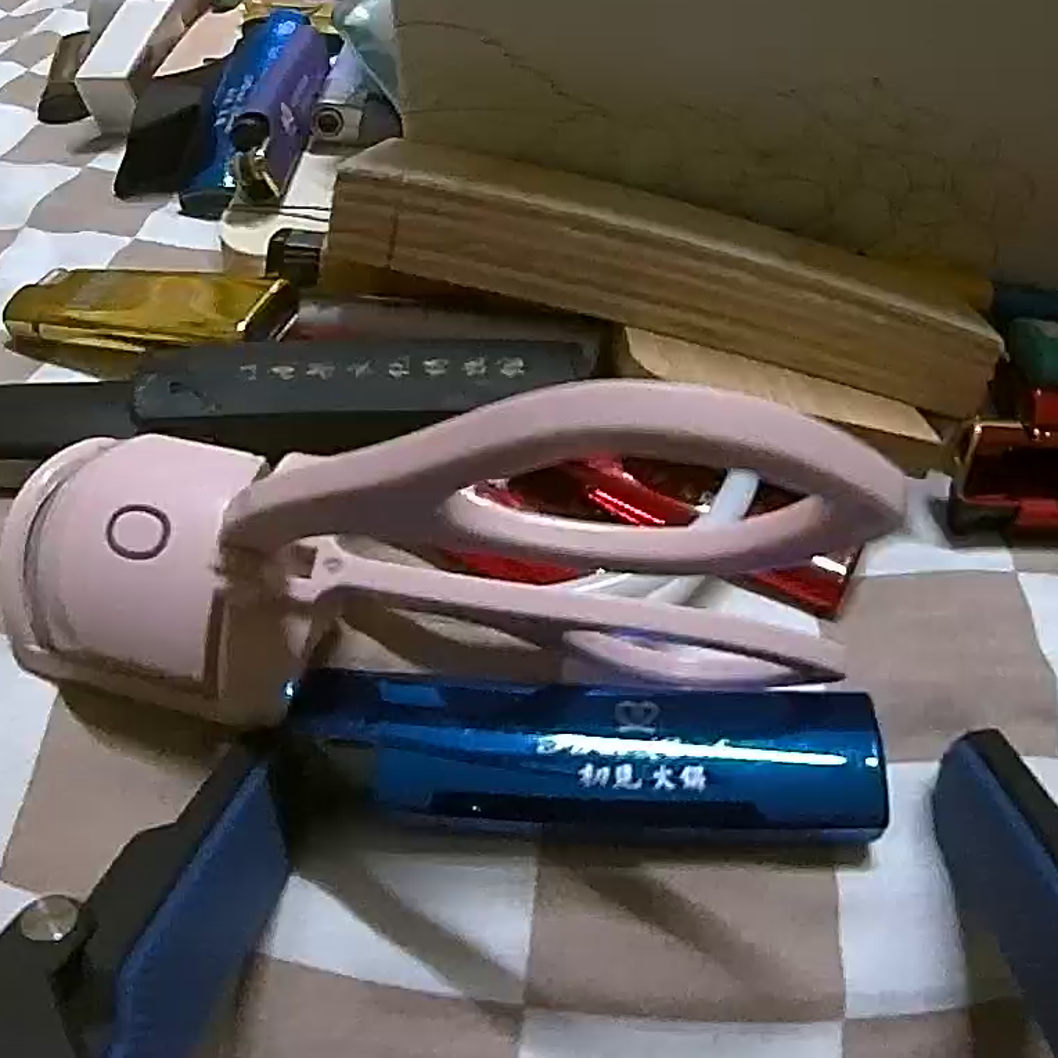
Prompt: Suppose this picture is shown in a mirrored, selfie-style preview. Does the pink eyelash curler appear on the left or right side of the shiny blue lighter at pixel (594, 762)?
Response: Right

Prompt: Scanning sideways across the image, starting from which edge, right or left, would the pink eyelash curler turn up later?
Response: Right

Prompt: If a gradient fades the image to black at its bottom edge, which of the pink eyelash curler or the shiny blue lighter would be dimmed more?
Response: The shiny blue lighter

